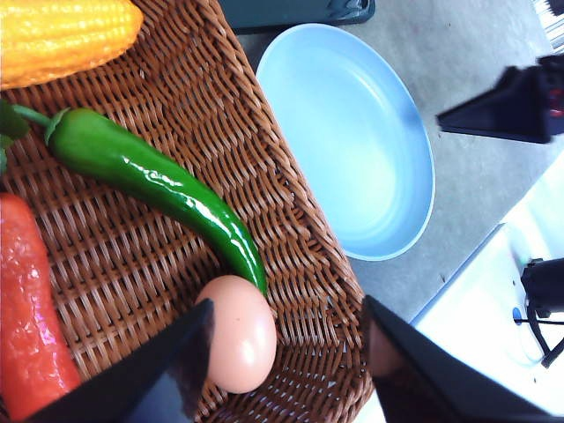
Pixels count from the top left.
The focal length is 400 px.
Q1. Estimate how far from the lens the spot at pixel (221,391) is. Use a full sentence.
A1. In this image, the depth of the spot at pixel (221,391) is roughly 0.235 meters.

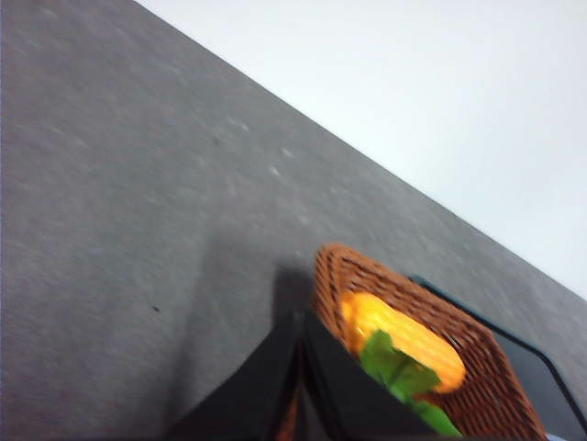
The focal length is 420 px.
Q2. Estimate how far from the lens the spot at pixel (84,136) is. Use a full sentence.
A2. In this image, the depth of the spot at pixel (84,136) is roughly 0.334 meters.

